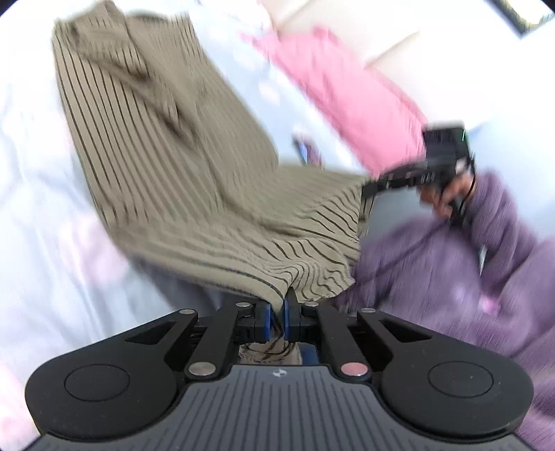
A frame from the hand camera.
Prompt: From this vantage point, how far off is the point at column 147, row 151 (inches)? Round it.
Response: 10

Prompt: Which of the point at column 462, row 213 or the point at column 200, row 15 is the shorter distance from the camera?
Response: point at column 462, row 213

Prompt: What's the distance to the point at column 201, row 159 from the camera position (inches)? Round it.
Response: 12

